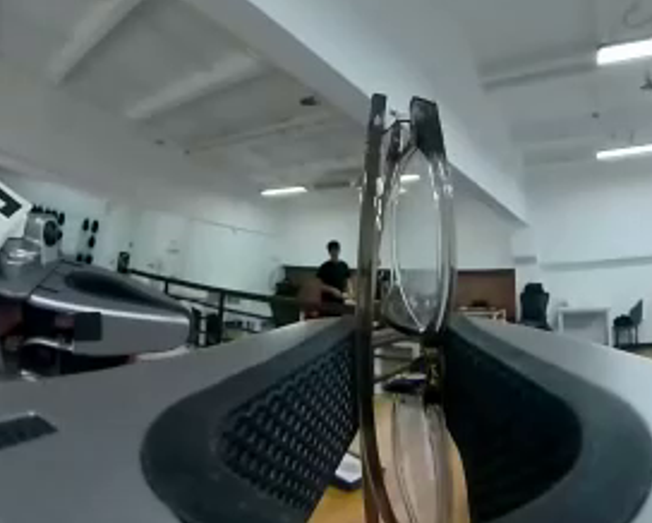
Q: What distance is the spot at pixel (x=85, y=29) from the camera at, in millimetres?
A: 3725
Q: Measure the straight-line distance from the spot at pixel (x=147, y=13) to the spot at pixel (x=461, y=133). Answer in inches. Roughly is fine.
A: 142
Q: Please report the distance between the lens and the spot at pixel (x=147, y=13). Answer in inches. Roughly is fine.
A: 131
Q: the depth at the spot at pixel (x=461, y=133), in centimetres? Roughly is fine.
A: 285
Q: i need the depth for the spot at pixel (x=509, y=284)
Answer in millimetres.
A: 6016
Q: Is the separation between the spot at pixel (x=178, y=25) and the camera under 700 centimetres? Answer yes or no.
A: yes
